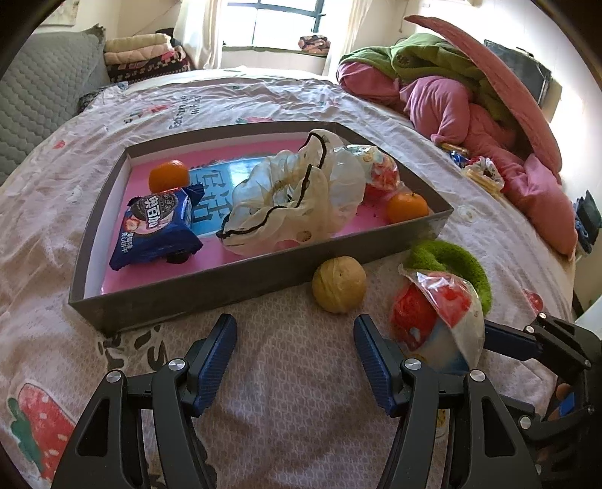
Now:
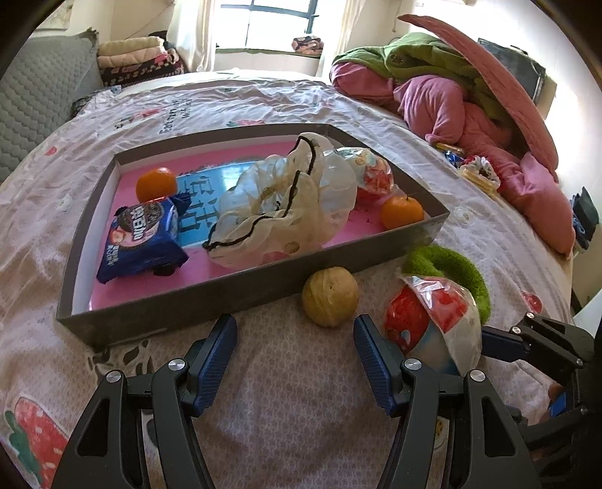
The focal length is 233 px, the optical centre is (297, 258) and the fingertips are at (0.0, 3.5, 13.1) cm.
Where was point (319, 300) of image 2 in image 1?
[329, 287]
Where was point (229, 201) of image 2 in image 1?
[242, 193]
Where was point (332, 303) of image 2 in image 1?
[341, 290]
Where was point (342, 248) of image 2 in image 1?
[351, 239]
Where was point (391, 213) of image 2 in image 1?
[397, 208]
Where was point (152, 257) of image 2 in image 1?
[167, 244]
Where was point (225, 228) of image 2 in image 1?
[239, 218]
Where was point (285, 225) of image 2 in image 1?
[298, 215]
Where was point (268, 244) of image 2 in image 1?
[281, 233]
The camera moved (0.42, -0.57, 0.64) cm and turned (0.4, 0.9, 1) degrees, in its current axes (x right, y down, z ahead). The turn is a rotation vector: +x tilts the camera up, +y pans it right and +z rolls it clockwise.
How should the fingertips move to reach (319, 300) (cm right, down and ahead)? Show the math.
Same point in image 1: (329, 287)
Lens distortion: small
Corrected for the turn = (329, 287) rotated by (-0.4, -0.9, -1) degrees = (326, 288)
Parallax in y = 288 - 300 = -12 px
Pixels from centre = 288 - 258 = 30 px
Depth = (focal length * move down - pixels from centre * move ahead) / parallax = (233 * (-0.57) - 30 * 0.64) / (-12) = (-132.81 - 19.2) / (-12) = -152.01 / (-12) = 12.7 cm
Right of the camera = (x - centre x) * depth / focal length = (319 - 297) * 12.7 / 233 = 1.2 cm
Down from the camera = (y - centre y) * depth / focal length = (300 - 258) * 12.7 / 233 = 2.3 cm
From the fingertips = (right, down, depth) - fingertips = (1.2, 2.3, 12.7) - (0.0, 3.5, 13.1) = (1.2, -1.2, -0.4) cm
If I closed now, would that point be between the fingertips? maybe
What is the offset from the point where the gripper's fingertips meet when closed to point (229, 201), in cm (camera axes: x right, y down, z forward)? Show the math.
Same point in image 1: (242, 193)
Lens distortion: small
Corrected for the turn = (242, 193) rotated by (-0.4, -0.9, -1) degrees = (237, 196)
Parallax in x = 237 - 229 = 8 px, too small to triangulate
Estimated depth ~ 14.6 cm
Right of the camera ~ -4.5 cm
Down from the camera ~ -3.7 cm
From the fingertips = (right, down, depth) - fingertips = (-4.5, -3.7, 14.6) - (0.0, 3.5, 13.1) = (-4.5, -7.2, 1.5) cm
If I closed now, would that point be between the fingertips? no
